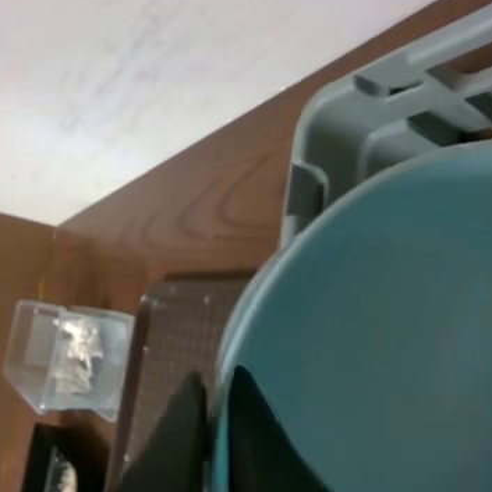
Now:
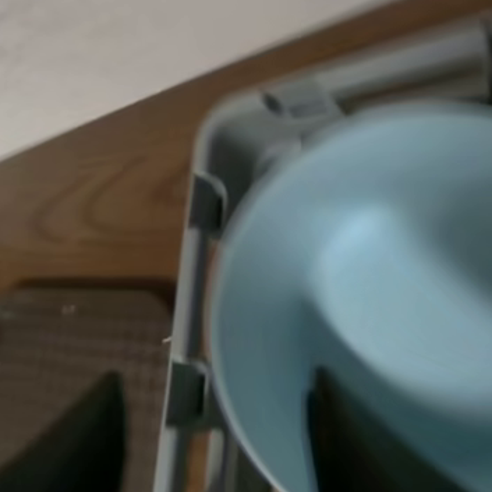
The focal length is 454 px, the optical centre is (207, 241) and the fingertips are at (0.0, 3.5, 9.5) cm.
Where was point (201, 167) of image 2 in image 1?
[298, 156]
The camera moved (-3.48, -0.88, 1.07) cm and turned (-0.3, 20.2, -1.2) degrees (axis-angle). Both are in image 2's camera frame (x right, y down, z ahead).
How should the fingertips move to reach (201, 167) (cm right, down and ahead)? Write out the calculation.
Same point in image 1: (298, 156)
Lens distortion: small
Without the rotation = (298, 156) rotated by (0.3, -20.2, 1.2) degrees = (138, 154)
Shift in x = 138 - 201 = -63 px
Pixels from centre = 138 - 207 = -69 px
Depth = (focal length · move right - pixels from centre · move ahead) / shift = (454 · (-3.48) - (-69) · 1.07) / (-63) = (-1579.92 - (-73.83)) / (-63) = -1506.09 / (-63) = 23.9 cm
Right of the camera = (x - centre x) · depth / focal length = (201 - 207) · 23.9 / 454 = -0.3 cm
Down from the camera = (y - centre y) · depth / focal length = (167 - 241) · 23.9 / 454 = -3.9 cm
Offset = (right, down, depth) - fingertips = (-0.3, -3.9, 23.9) - (0.0, 3.5, 9.5) = (-0.3, -7.4, 14.4) cm
Between the fingers? no
